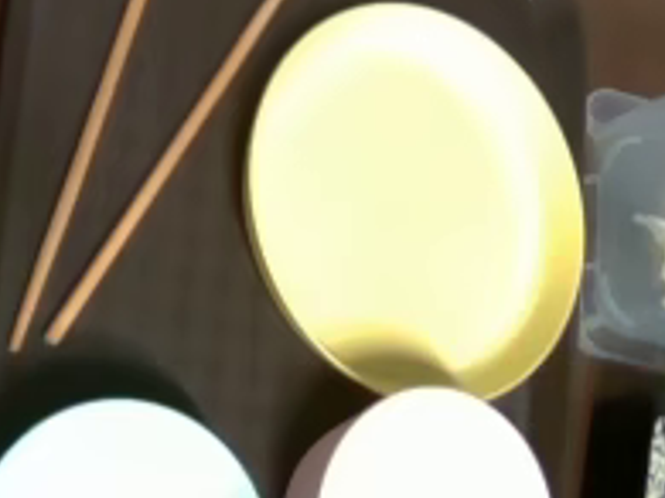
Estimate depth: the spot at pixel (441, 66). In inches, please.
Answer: 22.5 in
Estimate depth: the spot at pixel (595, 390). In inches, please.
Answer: 23.4 in
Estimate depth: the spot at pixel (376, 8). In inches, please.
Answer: 21.3 in
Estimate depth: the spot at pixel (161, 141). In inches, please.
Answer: 19.0 in
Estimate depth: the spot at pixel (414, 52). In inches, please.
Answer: 22.1 in
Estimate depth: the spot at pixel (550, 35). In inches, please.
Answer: 24.5 in
